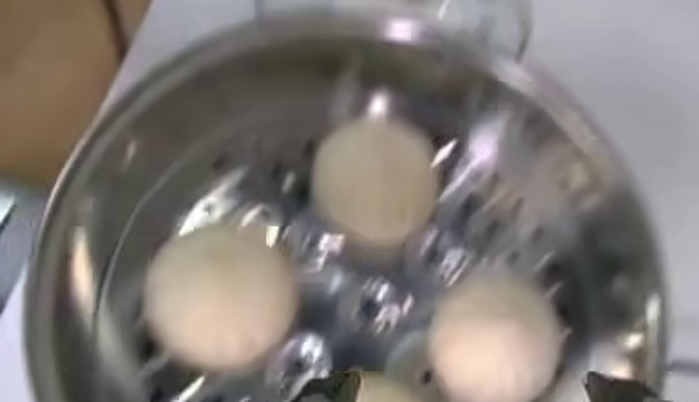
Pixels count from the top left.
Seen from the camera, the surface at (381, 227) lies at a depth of 34.4 cm.
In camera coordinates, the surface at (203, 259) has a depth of 29.8 cm.
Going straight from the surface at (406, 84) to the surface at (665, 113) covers 37.7 cm.
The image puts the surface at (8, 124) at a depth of 136.4 cm.
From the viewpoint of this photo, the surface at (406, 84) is 38.2 cm away.
